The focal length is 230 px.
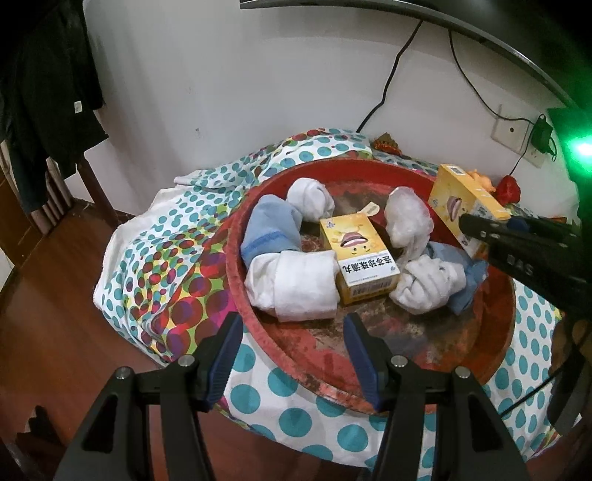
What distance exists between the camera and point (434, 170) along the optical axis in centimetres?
37.2

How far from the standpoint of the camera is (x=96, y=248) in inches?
40.48

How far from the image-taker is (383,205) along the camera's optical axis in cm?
29.1

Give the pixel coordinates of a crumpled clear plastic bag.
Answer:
[407,218]

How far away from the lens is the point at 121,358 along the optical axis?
685 mm

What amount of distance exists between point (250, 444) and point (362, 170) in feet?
2.74

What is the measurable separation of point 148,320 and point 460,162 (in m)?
0.63

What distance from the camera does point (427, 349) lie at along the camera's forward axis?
0.17 meters

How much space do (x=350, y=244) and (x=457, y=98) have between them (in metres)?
0.40

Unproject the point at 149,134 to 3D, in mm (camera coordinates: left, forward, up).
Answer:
(501, 598, 425)

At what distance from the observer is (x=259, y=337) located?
143 millimetres

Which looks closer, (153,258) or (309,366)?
(309,366)

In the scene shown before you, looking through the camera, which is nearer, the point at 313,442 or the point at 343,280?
the point at 313,442

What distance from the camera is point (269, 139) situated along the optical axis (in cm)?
50.7

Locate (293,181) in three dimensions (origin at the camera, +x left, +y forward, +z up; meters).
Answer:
(-0.002, 0.286, 0.097)

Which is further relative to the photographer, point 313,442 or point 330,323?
point 330,323

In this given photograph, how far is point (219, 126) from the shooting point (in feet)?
1.70

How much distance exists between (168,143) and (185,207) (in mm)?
297
